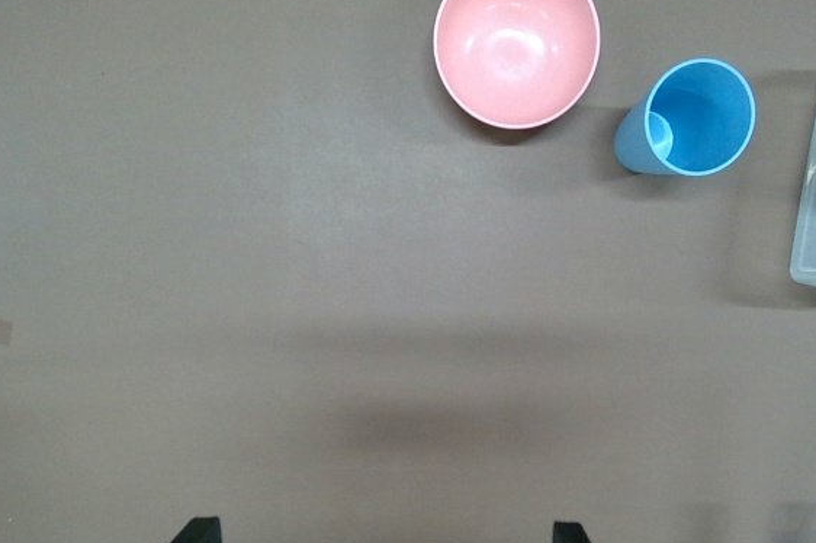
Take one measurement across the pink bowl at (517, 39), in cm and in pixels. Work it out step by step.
Actual size ~ 13.2 cm
Edges: (434, 53), (597, 53)
Apparent size = 597 - 434 = 163 px
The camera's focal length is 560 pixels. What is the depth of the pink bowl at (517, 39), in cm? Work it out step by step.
Depth = focal length * actual size / apparent size = 560 * 13.2 / 163 = 45.3 cm
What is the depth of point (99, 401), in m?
0.54
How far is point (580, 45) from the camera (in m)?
0.46
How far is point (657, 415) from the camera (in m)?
0.56
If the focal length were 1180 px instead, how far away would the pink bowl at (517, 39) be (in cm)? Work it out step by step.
Depth = focal length * actual size / apparent size = 1180 * 13.2 / 163 = 95.6 cm
